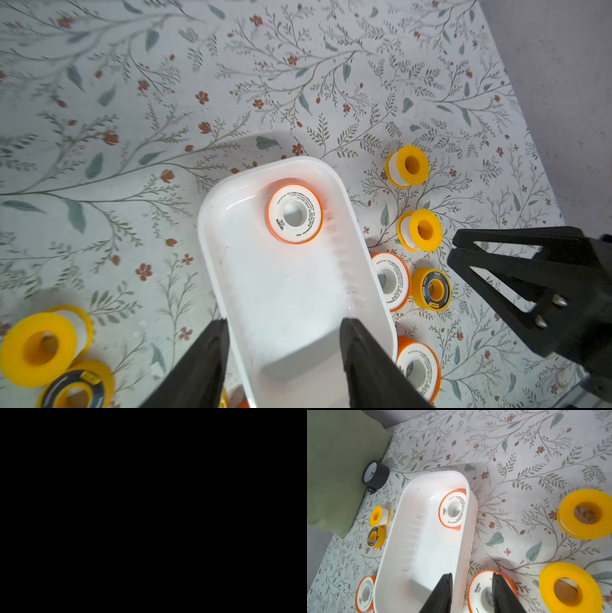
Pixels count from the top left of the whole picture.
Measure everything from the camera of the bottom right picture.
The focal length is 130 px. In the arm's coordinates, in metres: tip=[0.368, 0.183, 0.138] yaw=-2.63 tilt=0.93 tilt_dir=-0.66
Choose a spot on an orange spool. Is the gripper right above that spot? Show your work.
Orange spool: at (485, 597)
Where the gripper would land: (508, 572)
Offset right in the image ≈ -0.037 m
Offset up in the image ≈ -0.034 m
Image right, in the arm's axes = (cos(yaw), sin(yaw)) = (cos(-2.63), sin(-2.63)) = (-0.872, -0.490)
Image up, in the arm's axes = (-sin(yaw), cos(yaw)) = (0.490, -0.872)
Move = offset right · image right + offset up · image up = -0.037 · (-0.872, -0.490) + (-0.034) · (0.490, -0.872) = (0.016, 0.048) m
Target = tip + move = (0.368, 0.183) + (0.016, 0.048) = (0.384, 0.231) m
Length of the move = √(0.016² + 0.048²) = 0.051 m
Lined up (within 0.02 m)? 0.051 ≥ 0.02, so no
